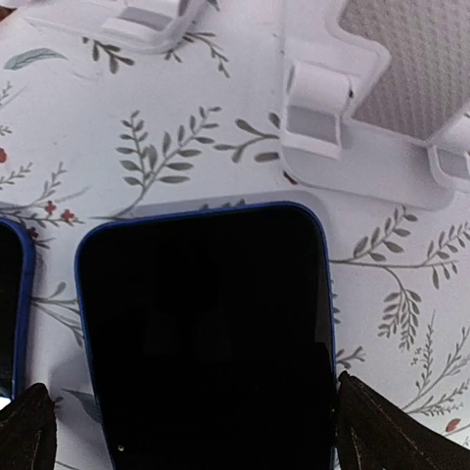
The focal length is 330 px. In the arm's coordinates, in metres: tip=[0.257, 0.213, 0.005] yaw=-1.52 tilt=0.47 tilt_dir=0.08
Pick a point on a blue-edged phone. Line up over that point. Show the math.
Blue-edged phone: at (204, 333)
Where the gripper would land: (194, 403)
Error right in the image ≈ 0.002 m
Error up in the image ≈ 0.024 m
Image right, in the arm's axes = (cos(yaw), sin(yaw)) = (cos(-1.52), sin(-1.52)) = (0.051, -0.999)
Image up, in the arm's axes = (-sin(yaw), cos(yaw)) = (0.999, 0.051)
Move = error right * image right + error up * image up = 0.002 * (0.051, -0.999) + 0.024 * (0.999, 0.051) = (0.024, -0.001) m
Target = tip + move = (0.257, 0.213) + (0.024, -0.001) = (0.281, 0.212) m
Distance to move = sqrt(0.024^2 + (-0.001)^2) = 0.024 m
Lined up to begin with (within 0.02 m)? 0.024 >= 0.02, so no
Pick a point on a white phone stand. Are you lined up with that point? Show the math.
White phone stand: at (365, 113)
Where the gripper would land: (194, 403)
Error right in the image ≈ 0.048 m
Error up in the image ≈ 0.084 m
Image right, in the arm's axes = (cos(yaw), sin(yaw)) = (cos(-1.52), sin(-1.52)) = (0.051, -0.999)
Image up, in the arm's axes = (-sin(yaw), cos(yaw)) = (0.999, 0.051)
Move = error right * image right + error up * image up = 0.048 * (0.051, -0.999) + 0.084 * (0.999, 0.051) = (0.086, -0.044) m
Target = tip + move = (0.257, 0.213) + (0.086, -0.044) = (0.343, 0.169) m
Distance to move = sqrt(0.086^2 + (-0.044)^2) = 0.097 m
Lined up (within 0.02 m)? 0.097 >= 0.02, so no
